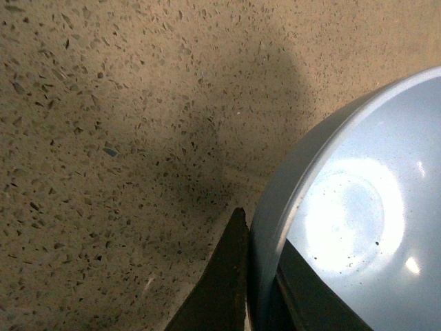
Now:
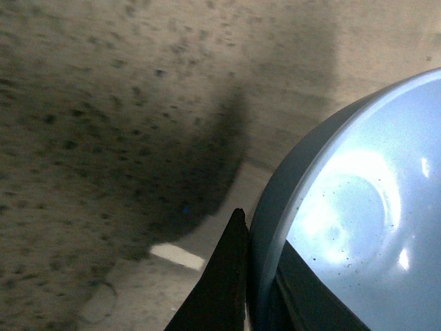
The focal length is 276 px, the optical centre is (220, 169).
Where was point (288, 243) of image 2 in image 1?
on the gripper
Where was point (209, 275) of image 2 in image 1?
on the gripper
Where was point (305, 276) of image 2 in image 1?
on the gripper
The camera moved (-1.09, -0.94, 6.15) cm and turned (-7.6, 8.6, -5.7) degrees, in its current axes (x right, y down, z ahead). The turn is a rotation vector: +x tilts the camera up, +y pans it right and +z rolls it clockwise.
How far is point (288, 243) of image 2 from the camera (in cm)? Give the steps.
Match in image 1: it moves with the camera, so can't triangulate
Estimated depth: about 7.9 cm
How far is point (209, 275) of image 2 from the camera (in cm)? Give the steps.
Match in image 1: it moves with the camera, so can't triangulate
Estimated depth: about 6.7 cm
